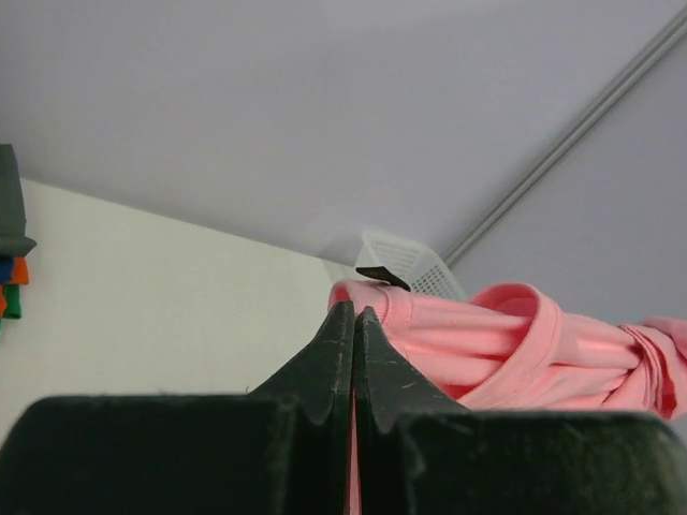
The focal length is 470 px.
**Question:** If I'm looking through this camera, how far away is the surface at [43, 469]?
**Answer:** approx. 3.1 centimetres

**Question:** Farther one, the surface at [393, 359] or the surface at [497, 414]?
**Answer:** the surface at [393, 359]

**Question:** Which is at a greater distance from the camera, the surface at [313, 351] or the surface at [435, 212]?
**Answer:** the surface at [435, 212]

